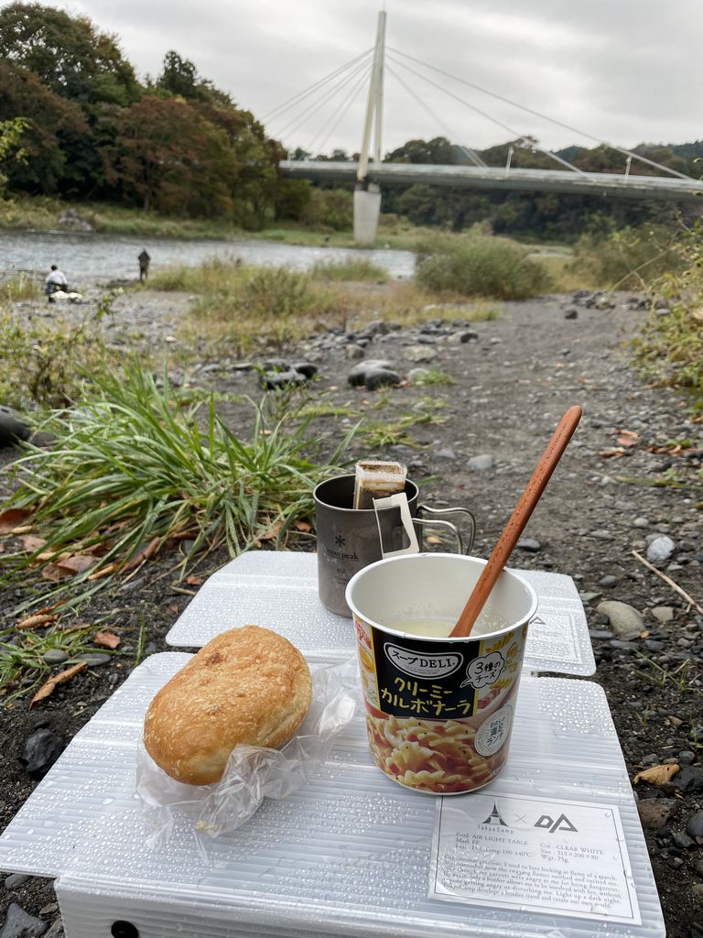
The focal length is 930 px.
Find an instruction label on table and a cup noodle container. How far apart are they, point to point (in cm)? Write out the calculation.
Instruction label on table: pixel (533, 856), depth ≈ 42.4 cm
Cup noodle container: pixel (438, 673), depth ≈ 42.5 cm
Offset in the image plane ≈ 9.3 cm
Depth offset = 42.5 - 42.4 = 0.1 cm
Distance = √(offset in the image plane² + depth offset²) = √(9.3² + 0.1²) = 9.3 cm
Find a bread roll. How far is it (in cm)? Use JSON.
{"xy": [227, 704], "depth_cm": 46.3}
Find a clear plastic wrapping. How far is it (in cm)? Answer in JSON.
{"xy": [251, 766], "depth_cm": 45.5}
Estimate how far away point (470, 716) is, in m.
0.436
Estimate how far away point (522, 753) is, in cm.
48.8
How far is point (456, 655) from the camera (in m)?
0.420
